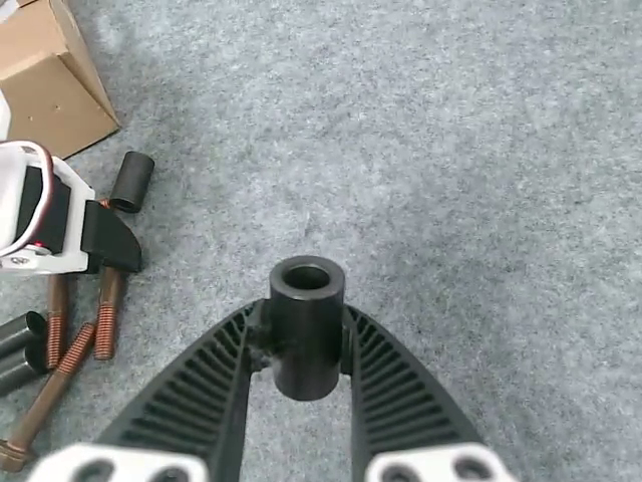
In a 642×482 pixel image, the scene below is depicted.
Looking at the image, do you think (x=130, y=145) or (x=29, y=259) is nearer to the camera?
(x=29, y=259)

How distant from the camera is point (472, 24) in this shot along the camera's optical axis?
312 mm

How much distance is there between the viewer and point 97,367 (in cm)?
24.1

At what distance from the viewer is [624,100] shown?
0.27 metres

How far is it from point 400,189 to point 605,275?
0.11m

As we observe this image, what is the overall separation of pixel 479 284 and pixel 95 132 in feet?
0.85

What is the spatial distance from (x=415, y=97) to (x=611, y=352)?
18.1 cm

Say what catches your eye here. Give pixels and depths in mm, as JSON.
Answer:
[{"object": "upright black sleeve", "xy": [305, 326], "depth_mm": 106}]

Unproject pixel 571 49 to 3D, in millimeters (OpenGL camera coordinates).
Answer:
(155, 123, -293)

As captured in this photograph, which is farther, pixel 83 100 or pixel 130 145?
pixel 130 145

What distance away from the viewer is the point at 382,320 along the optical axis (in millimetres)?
233

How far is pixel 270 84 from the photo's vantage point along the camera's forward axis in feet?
1.02

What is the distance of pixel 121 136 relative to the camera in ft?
1.01

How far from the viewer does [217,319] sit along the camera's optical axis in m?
0.24

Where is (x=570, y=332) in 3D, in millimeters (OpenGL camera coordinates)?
(116, -44, -220)

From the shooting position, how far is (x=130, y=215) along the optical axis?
0.916 feet

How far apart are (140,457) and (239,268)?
0.605ft

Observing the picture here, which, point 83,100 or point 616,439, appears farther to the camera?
point 83,100
